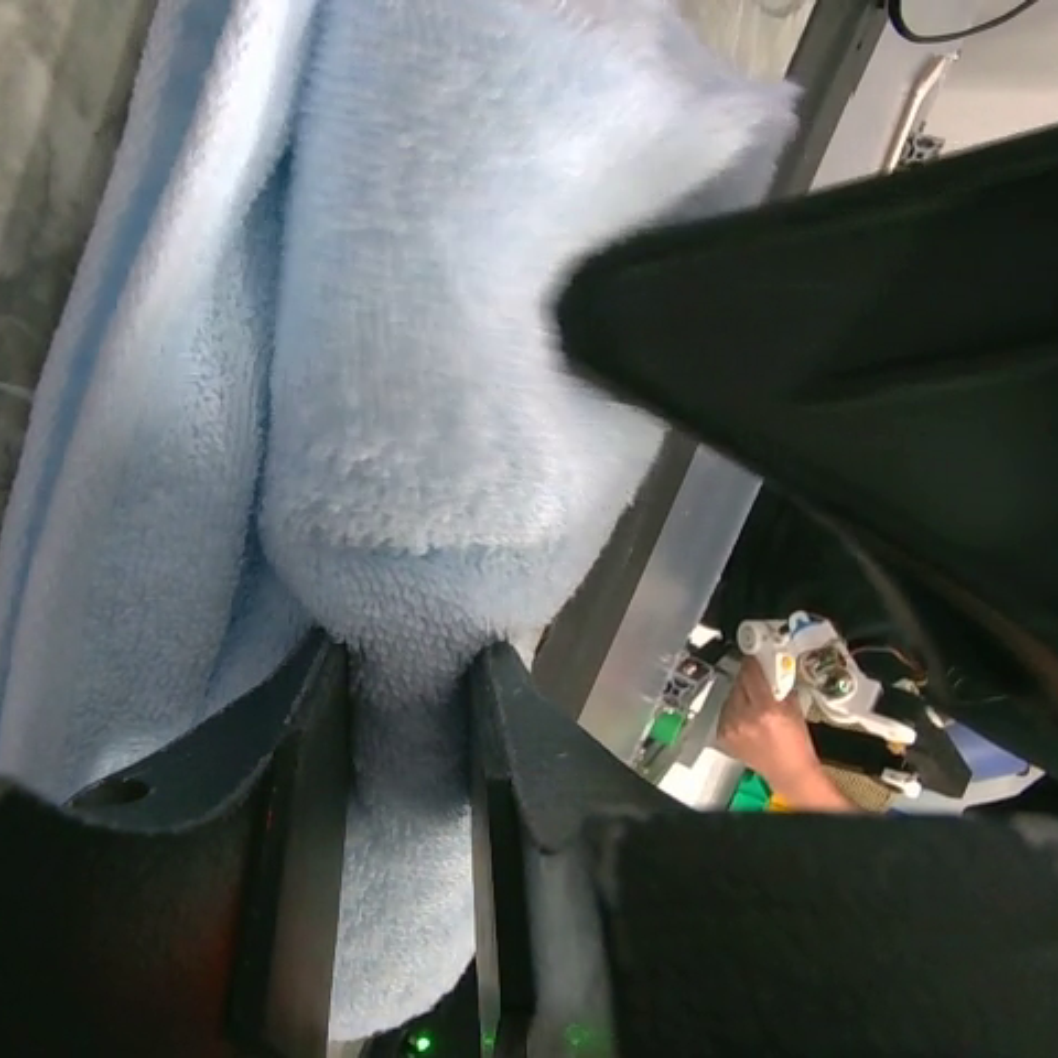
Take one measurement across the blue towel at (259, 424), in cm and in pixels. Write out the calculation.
Actual size ≈ 8.3 cm
Opposite edges: (54, 345), (594, 554)
Size in the image = √((594 - 54)² + (554 - 345)²) = 579 px
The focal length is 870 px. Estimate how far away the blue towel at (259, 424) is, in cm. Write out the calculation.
Depth = focal length · actual size / size in the image = 870 · 8.3 / 579 = 12.5 cm
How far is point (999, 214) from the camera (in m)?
0.101
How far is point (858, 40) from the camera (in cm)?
38.8
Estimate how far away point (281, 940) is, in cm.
6.6
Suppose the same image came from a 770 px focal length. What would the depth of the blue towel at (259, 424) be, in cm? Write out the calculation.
Depth = focal length · actual size / size in the image = 770 · 8.3 / 579 = 11.0 cm
